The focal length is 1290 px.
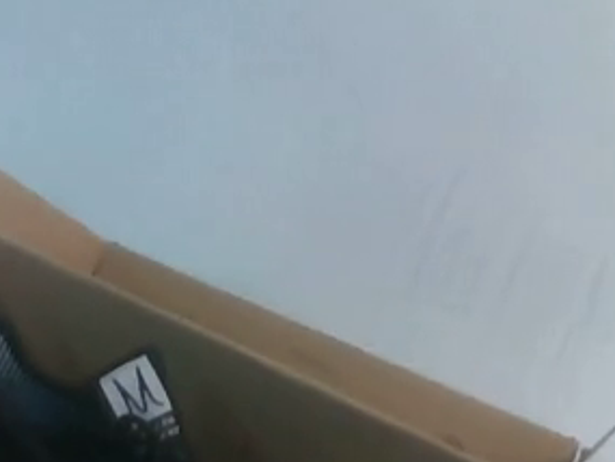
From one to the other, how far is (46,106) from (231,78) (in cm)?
14.6

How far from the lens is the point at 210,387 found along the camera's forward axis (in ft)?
2.03

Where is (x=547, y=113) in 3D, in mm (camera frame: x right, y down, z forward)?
(136, -66, 780)

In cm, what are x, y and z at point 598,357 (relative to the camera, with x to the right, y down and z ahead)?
(17.5, 7.8, 81.5)

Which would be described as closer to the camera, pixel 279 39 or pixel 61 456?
pixel 61 456

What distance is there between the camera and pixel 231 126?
855 millimetres

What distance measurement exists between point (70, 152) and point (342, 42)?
21.9 cm

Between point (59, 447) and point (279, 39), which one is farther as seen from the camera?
point (279, 39)

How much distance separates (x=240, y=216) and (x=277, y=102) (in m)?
0.08

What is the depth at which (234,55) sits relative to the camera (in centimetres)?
83.8

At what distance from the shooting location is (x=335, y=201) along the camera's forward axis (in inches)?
33.35

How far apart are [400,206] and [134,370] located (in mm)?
299

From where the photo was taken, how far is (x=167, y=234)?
2.961ft

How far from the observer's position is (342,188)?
0.84 metres

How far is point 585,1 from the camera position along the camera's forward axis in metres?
0.75

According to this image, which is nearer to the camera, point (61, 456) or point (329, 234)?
point (61, 456)

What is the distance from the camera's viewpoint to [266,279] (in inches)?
34.80

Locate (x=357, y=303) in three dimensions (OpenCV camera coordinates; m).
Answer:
(0.033, 0.048, 0.864)

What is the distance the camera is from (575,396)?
82.8cm

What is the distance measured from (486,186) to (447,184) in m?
0.02

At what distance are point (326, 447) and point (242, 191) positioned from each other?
300mm
